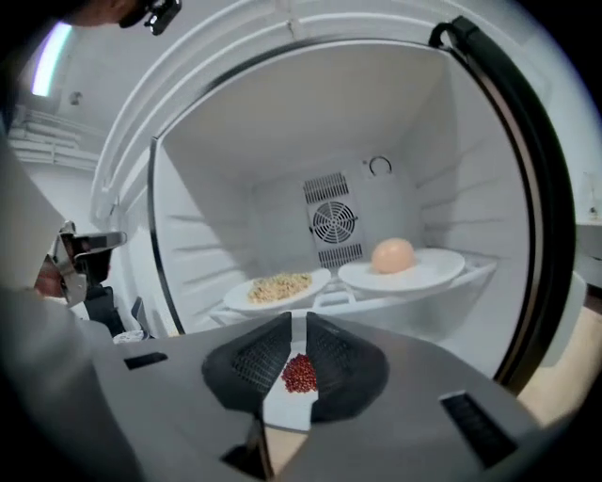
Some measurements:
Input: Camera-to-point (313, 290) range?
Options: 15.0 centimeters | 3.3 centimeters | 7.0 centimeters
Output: 15.0 centimeters
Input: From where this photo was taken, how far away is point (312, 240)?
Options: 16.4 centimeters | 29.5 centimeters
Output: 29.5 centimeters
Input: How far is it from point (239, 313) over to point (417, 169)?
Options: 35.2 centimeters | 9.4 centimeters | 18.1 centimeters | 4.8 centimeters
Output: 35.2 centimeters
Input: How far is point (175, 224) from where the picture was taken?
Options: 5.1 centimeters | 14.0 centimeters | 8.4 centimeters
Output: 14.0 centimeters
